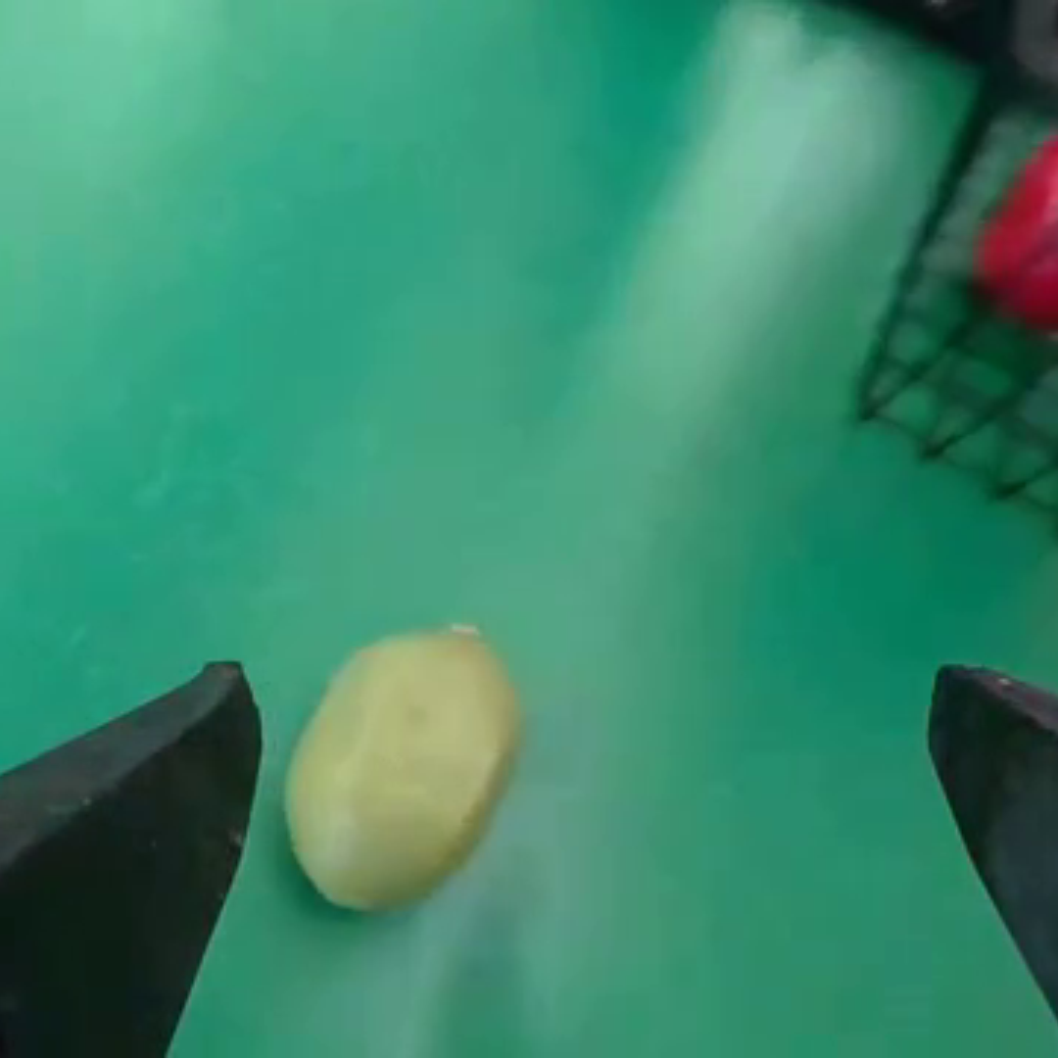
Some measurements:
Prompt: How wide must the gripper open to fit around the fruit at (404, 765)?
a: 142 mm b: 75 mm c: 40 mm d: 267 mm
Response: c

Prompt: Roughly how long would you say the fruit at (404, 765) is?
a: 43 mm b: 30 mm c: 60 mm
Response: c

